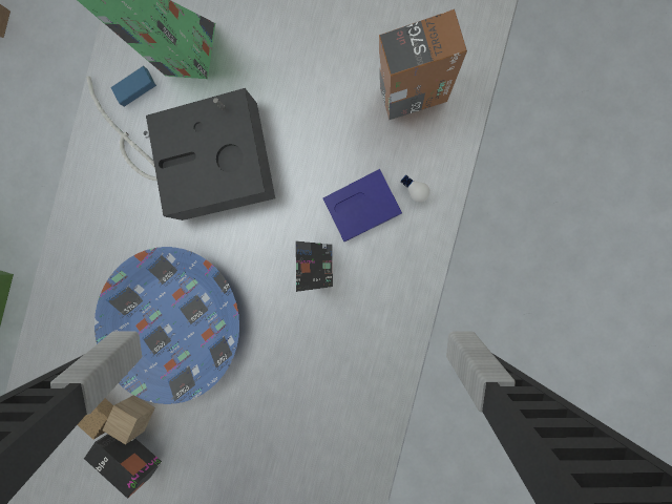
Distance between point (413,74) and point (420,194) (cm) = 12.7
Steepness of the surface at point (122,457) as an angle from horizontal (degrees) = 89
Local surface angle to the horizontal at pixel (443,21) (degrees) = 0
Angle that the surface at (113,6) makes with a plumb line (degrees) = 0
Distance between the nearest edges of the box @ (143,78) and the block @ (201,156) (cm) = 5.8
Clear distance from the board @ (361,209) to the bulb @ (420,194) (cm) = 1.4
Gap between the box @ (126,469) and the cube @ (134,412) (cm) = 0.9
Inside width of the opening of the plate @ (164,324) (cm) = 19.4
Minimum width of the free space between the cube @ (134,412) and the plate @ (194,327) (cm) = 1.4
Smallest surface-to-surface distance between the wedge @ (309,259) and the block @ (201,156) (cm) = 7.6
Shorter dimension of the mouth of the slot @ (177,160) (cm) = 1.1
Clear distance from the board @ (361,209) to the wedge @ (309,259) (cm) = 1.5
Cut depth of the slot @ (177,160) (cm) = 0.8
